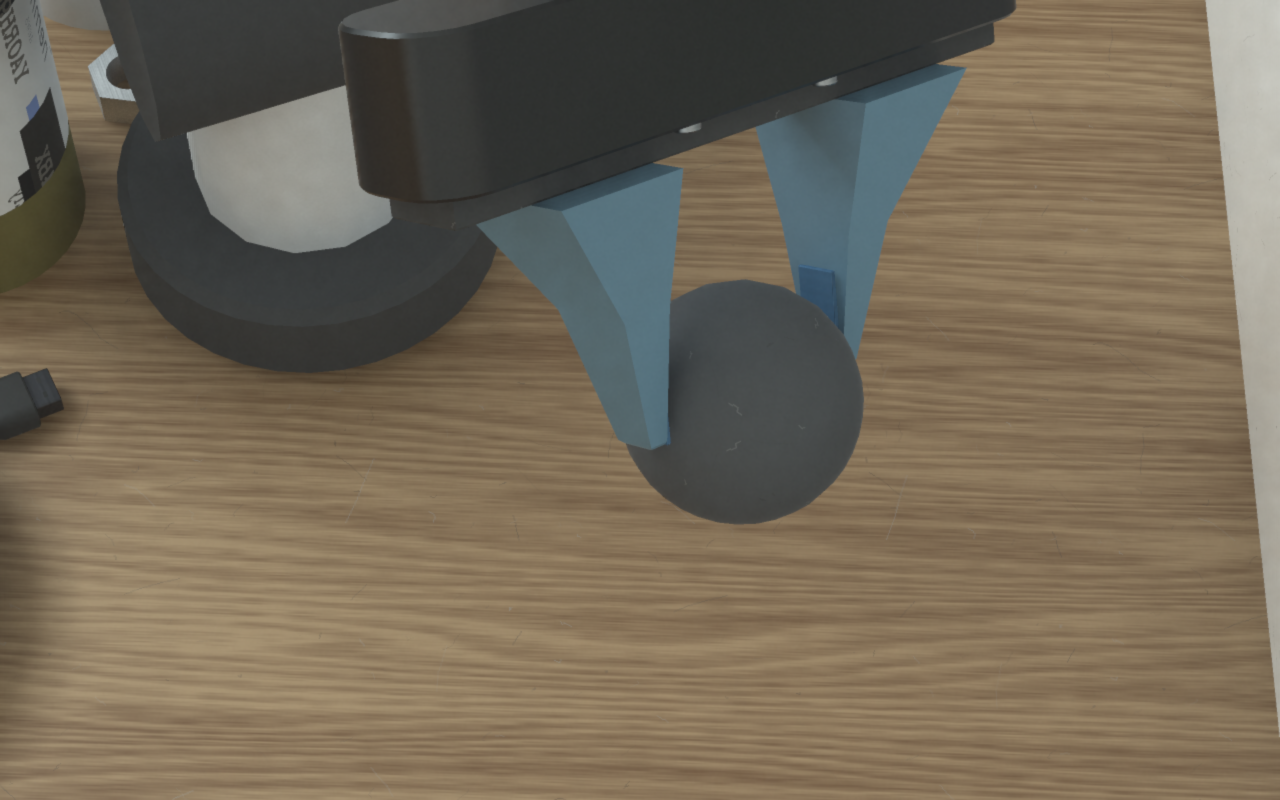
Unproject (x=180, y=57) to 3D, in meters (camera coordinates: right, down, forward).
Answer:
(-0.132, -0.098, 0.840)

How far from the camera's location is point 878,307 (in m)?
0.990

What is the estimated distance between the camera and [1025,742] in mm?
901

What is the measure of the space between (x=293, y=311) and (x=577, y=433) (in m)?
0.101

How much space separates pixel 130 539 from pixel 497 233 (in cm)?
47.4

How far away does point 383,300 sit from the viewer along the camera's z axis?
94.8cm

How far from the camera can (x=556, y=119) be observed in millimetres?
464

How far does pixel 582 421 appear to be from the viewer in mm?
963

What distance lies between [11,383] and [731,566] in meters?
0.243

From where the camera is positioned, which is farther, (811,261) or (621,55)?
(811,261)

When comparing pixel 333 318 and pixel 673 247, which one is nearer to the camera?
pixel 673 247

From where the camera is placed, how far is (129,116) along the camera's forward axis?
1025 mm

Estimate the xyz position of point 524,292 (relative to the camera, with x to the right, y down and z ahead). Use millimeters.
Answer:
(-39, -36, 991)

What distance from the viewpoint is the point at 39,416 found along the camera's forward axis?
956mm

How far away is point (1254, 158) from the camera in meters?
0.969

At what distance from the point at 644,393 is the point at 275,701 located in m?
0.432
